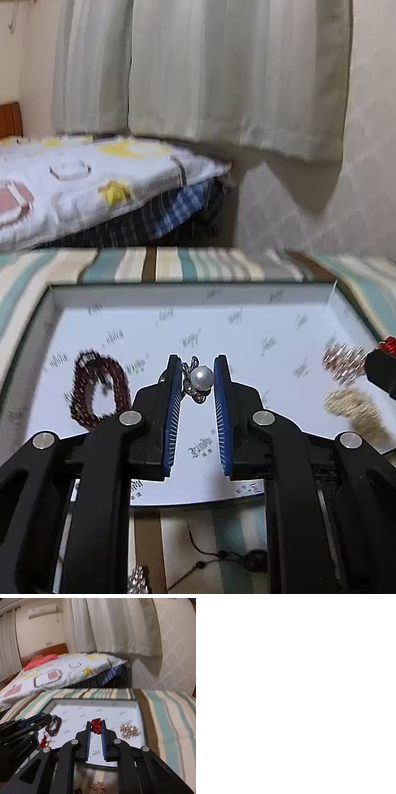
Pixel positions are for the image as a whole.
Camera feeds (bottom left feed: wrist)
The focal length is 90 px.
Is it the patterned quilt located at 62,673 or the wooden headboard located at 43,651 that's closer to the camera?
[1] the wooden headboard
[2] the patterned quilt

2

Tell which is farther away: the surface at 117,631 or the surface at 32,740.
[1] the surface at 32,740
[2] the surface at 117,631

2

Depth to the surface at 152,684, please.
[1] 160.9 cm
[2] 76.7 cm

2

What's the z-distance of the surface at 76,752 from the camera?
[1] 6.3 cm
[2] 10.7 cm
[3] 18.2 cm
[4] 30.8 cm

1

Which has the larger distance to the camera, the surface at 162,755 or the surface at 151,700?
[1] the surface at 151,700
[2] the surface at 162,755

1

